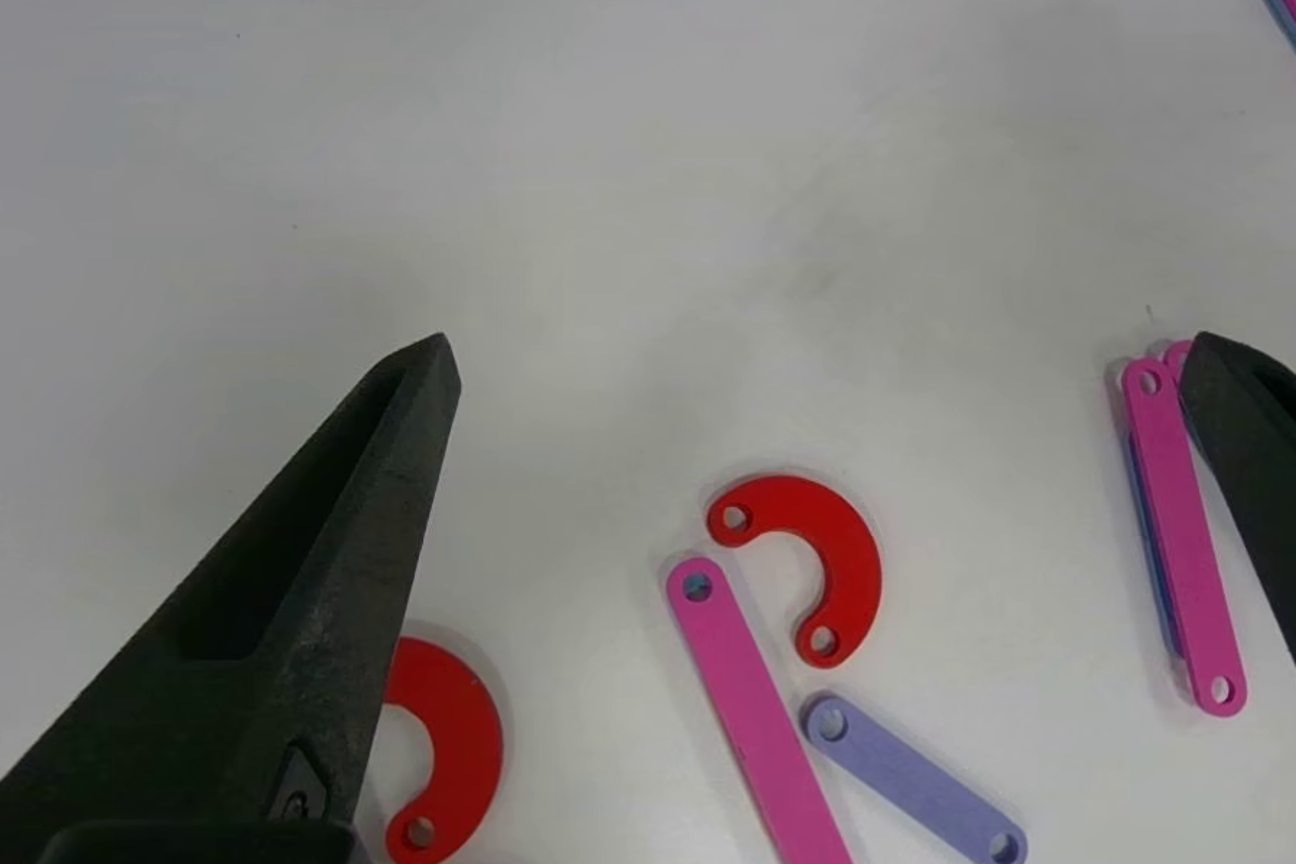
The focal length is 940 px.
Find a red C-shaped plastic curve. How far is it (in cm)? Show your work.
Pixel: (435, 688)
Opposite edges: (442, 649), (444, 858)
Apparent size = sqrt((444 - 442)**2 + (858 - 649)**2) = 209 px
True size ~ 6.1 cm
Depth = focal length * true size / apparent size = 940 * 6.1 / 209 = 27.4 cm
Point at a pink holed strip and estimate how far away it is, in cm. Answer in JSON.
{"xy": [731, 666], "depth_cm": 30.0}
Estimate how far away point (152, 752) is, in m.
0.067
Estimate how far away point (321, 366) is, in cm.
30.7
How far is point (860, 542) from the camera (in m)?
0.321
